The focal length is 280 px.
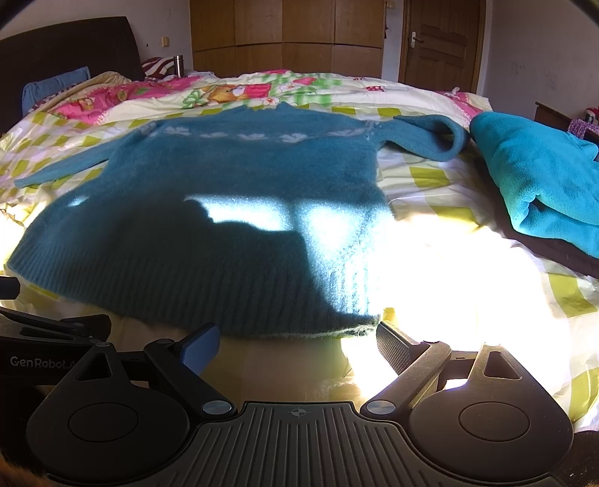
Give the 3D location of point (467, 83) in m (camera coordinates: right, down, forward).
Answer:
(1.791, -1.882, 2.170)

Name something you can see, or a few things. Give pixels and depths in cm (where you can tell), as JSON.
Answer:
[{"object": "checked yellow quilt", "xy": [430, 180], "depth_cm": 33.6}, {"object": "folded turquoise blanket", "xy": [542, 180]}, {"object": "door", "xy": [438, 41], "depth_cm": 192.2}]

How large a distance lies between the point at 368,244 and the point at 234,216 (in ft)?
0.397

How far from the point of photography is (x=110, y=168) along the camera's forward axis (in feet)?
1.164

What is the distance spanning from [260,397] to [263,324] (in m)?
0.050

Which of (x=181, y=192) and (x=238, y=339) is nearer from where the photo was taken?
(x=238, y=339)

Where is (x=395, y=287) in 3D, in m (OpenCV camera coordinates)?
(0.071, 0.021, 0.200)

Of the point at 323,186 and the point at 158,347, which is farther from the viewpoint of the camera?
the point at 323,186

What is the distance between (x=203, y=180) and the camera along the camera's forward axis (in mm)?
302

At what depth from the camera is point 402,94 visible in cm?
63.2

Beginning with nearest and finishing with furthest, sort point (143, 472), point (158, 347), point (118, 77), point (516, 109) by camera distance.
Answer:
point (143, 472) < point (158, 347) < point (118, 77) < point (516, 109)

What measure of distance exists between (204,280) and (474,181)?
1.261 feet

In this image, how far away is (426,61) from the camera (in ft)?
6.926

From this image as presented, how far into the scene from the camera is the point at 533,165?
199mm

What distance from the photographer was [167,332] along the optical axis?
0.185 meters

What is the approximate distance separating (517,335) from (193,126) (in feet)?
1.853

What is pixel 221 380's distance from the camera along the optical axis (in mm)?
167

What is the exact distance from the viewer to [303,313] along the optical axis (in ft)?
0.611
